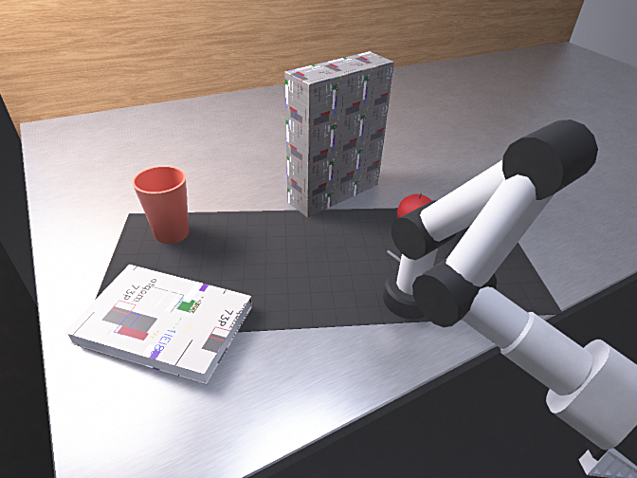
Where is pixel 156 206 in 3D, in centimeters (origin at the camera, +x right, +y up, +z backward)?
(-23.1, 4.7, -66.3)

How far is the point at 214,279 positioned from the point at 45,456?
0.628 m

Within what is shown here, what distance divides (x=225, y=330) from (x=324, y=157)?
1.042 feet

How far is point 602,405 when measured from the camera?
1.266 ft

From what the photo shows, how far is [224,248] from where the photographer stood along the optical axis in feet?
2.348

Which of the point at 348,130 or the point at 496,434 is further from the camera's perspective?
the point at 496,434

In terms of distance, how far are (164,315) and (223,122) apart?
586mm

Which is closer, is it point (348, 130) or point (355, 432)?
point (348, 130)

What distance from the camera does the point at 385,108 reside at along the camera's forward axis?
761mm

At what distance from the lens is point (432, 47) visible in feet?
4.564

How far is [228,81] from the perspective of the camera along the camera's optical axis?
1.159 metres

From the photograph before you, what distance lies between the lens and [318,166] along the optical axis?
730 millimetres

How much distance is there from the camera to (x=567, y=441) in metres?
1.436

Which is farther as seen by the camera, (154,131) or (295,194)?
(154,131)

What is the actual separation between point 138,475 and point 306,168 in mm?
461

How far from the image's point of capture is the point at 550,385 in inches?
16.04

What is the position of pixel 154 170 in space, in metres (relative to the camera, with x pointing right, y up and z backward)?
(-0.246, 0.104, -0.698)
